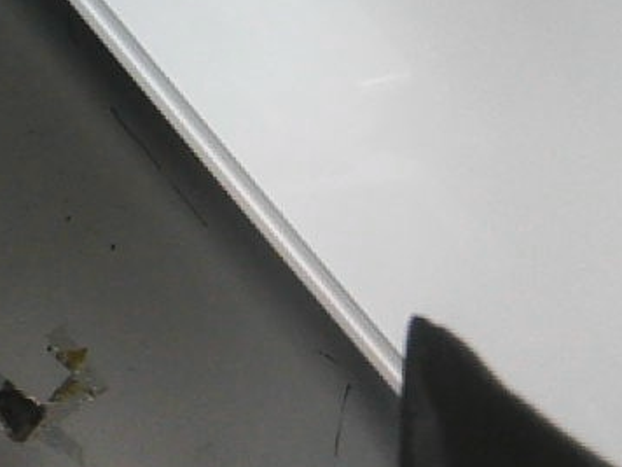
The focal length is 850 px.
[request] What move in the gripper's own frame would carry the fingertips to the whiteboard at (430, 14)? Answer in inches.
[reply] right: 4.0 in / up: 0.5 in / forward: 9.7 in
